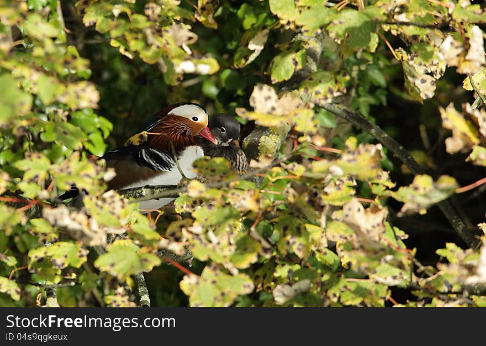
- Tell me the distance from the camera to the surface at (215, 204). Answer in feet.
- That's 5.1 ft.
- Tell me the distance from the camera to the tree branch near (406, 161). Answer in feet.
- That's 7.0 ft.
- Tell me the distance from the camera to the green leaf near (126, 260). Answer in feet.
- That's 4.9 ft.
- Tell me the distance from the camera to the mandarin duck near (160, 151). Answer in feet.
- That's 6.9 ft.
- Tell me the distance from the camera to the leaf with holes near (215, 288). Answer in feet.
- That's 4.9 ft.
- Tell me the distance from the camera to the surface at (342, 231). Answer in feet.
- That's 5.1 ft.
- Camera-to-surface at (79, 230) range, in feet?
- The depth is 5.0 ft.
